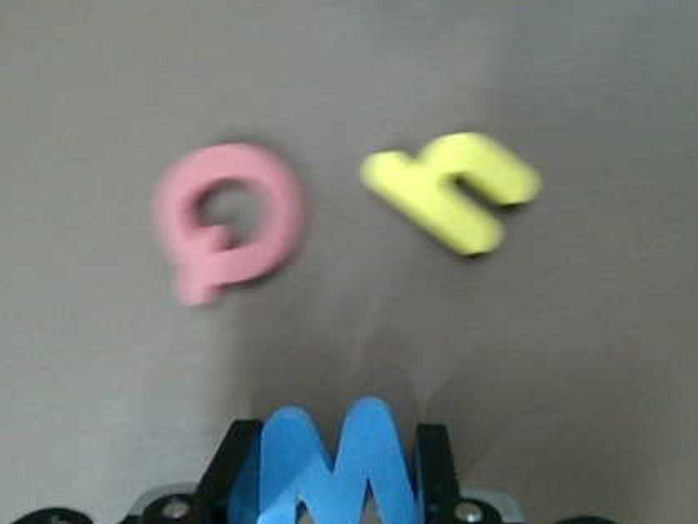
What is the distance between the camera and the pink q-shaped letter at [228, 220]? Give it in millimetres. 161 millimetres
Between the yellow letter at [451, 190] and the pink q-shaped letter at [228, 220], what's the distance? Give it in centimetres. 5.5 centimetres
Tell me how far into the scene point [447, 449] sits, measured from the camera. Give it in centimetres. 14.6 centimetres
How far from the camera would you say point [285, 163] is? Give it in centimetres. 16.0 centimetres
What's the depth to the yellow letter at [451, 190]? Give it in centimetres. 15.5 centimetres
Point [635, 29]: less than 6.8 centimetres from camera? Nope
